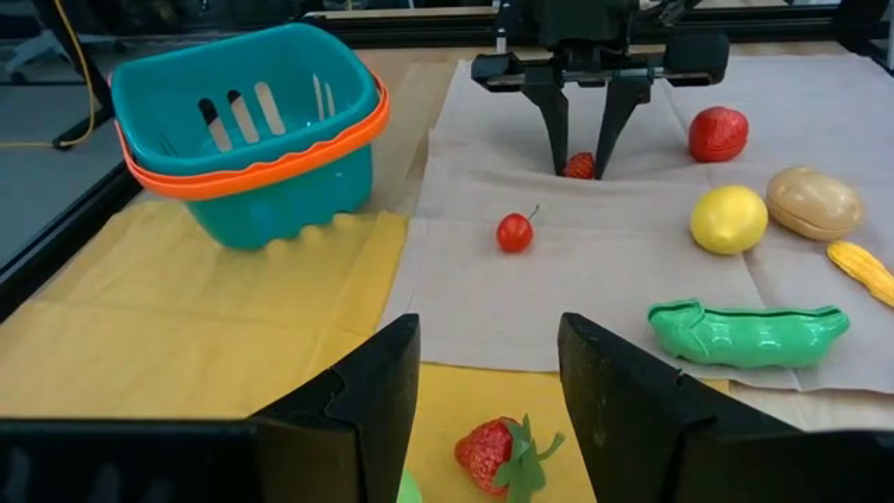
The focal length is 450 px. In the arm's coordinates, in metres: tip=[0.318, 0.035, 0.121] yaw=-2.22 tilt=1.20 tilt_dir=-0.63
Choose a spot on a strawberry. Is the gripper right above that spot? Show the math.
Strawberry: pixel (495, 453)
Spot straight below the gripper: below the picture
Gap right in the picture ≈ 0.001 m
Gap up in the picture ≈ 0.018 m
Picture right, in the arm's axes = (cos(yaw), sin(yaw)) = (cos(-2.22), sin(-2.22)) = (-0.605, -0.797)
Picture up, in the arm's axes = (-sin(yaw), cos(yaw)) = (0.797, -0.605)
Move = gap right × picture right + gap up × picture up = 0.001 × (-0.605, -0.797) + 0.018 × (0.797, -0.605) = (0.014, -0.012) m
New position = tip + move = (0.318, 0.035) + (0.014, -0.012) = (0.332, 0.023) m
Length of the move = √(0.014² + (-0.012)²) = 0.018 m
Lined up (within 0.02 m)? 0.018 < 0.02, so yes
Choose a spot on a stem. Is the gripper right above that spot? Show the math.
Stem: pixel (560, 438)
Spot straight below the gripper: below the picture
Gap right in the picture ≈ 0.034 m
Gap up in the picture ≈ 0.035 m
Picture right, in the arm's axes = (cos(yaw), sin(yaw)) = (cos(-2.22), sin(-2.22)) = (-0.605, -0.797)
Picture up, in the arm's axes = (-sin(yaw), cos(yaw)) = (0.797, -0.605)
Move = gap right × picture right + gap up × picture up = 0.034 × (-0.605, -0.797) + 0.035 × (0.797, -0.605) = (0.007, -0.048) m
New position = tip + move = (0.318, 0.035) + (0.007, -0.048) = (0.325, -0.013) m
Length of the move = √(0.007² + (-0.048)²) = 0.049 m
Lined up (within 0.02 m)? 0.049 ≥ 0.02, so no
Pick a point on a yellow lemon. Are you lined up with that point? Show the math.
Yellow lemon: pixel (728, 222)
Spot straight below the gripper: below the picture
Gap right in the picture ≈ 0.154 m
Gap up in the picture ≈ 0.151 m
Picture right, in the arm's axes = (cos(yaw), sin(yaw)) = (cos(-2.22), sin(-2.22)) = (-0.605, -0.797)
Picture up, in the arm's axes = (-sin(yaw), cos(yaw)) = (0.797, -0.605)
Move = gap right × picture right + gap up × picture up = 0.154 × (-0.605, -0.797) + 0.151 × (0.797, -0.605) = (0.027, -0.214) m
New position = tip + move = (0.318, 0.035) + (0.027, -0.214) = (0.345, -0.179) m
Length of the move = √(0.027² + (-0.214)²) = 0.216 m
Lined up (within 0.02 m)? 0.216 ≥ 0.02, so no
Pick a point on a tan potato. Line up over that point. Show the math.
Tan potato: pixel (815, 204)
Spot straight below the gripper: below the picture
Gap right in the picture ≈ 0.218 m
Gap up in the picture ≈ 0.168 m
Picture right, in the arm's axes = (cos(yaw), sin(yaw)) = (cos(-2.22), sin(-2.22)) = (-0.605, -0.797)
Picture up, in the arm's axes = (-sin(yaw), cos(yaw)) = (0.797, -0.605)
Move = gap right × picture right + gap up × picture up = 0.218 × (-0.605, -0.797) + 0.168 × (0.797, -0.605) = (0.002, -0.275) m
New position = tip + move = (0.318, 0.035) + (0.002, -0.275) = (0.320, -0.240) m
Length of the move = √(0.002² + (-0.275)²) = 0.275 m
Lined up before moving (within 0.02 m)? 0.275 ≥ 0.02, so no
